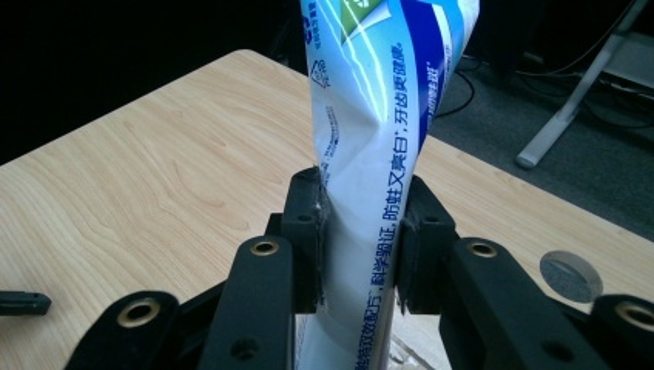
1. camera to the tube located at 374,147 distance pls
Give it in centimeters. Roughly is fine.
around 8 centimeters
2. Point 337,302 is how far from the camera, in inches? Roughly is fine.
around 3 inches
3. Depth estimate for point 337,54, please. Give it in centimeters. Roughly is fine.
around 8 centimeters
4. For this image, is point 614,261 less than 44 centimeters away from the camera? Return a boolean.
true
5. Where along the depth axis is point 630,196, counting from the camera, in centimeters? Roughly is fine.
around 115 centimeters
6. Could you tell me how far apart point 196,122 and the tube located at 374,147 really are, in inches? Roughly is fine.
around 16 inches
